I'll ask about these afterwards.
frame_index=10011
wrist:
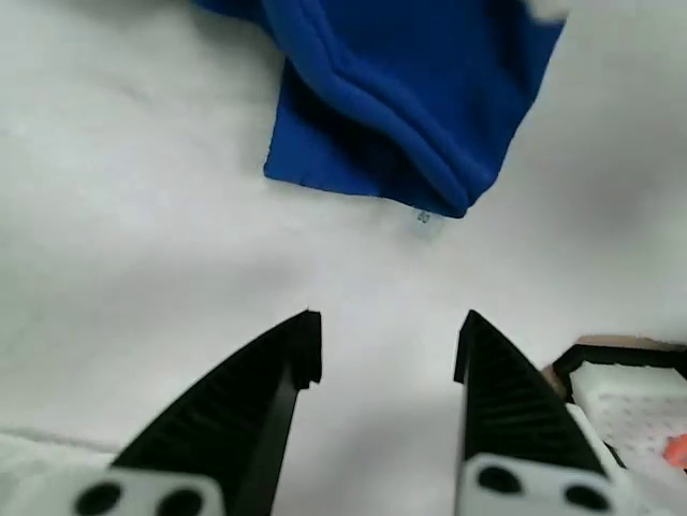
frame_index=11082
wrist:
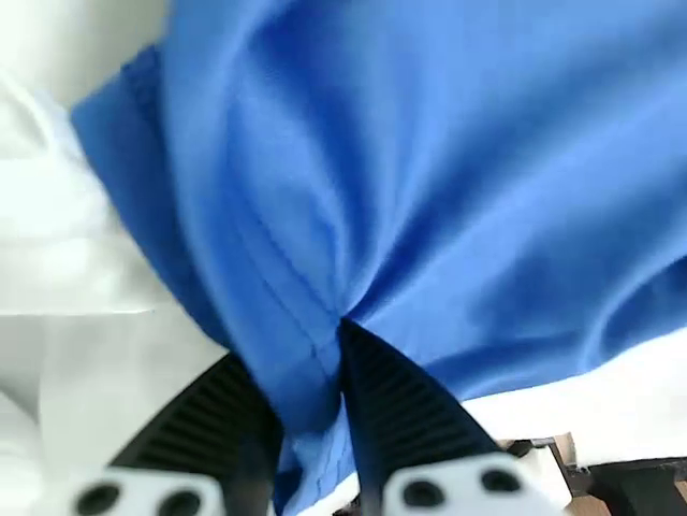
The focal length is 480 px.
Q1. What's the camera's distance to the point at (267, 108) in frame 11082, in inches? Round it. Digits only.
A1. 4

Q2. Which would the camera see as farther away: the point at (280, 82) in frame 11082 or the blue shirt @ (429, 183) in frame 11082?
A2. blue shirt @ (429, 183) in frame 11082

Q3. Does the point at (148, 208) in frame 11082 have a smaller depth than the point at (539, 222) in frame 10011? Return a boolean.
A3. True

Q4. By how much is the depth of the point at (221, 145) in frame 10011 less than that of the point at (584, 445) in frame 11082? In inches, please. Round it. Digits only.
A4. 4

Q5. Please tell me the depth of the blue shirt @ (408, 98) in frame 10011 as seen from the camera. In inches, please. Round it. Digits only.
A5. 6

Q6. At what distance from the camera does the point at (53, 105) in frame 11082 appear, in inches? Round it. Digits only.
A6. 4

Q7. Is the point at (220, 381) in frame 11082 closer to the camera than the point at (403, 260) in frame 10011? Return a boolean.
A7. True

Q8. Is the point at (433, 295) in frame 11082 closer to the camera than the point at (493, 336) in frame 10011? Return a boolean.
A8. False

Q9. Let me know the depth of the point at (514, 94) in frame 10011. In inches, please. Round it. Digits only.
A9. 6

